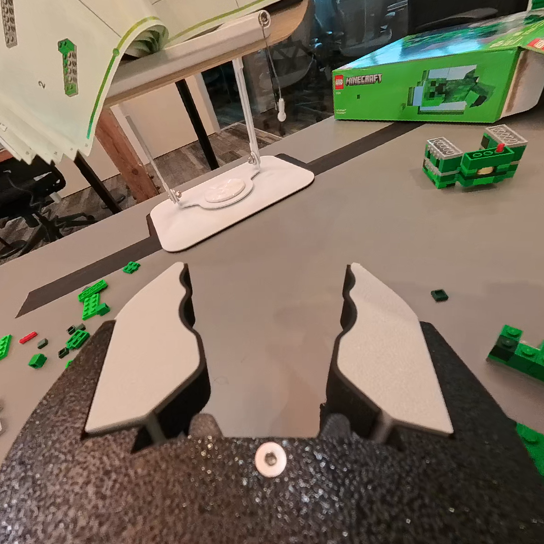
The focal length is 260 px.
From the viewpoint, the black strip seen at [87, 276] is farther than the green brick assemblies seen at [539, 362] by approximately 19.9 cm.
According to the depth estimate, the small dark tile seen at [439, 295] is 18.2 cm from the camera.
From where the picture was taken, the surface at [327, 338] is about 18.1 cm away.
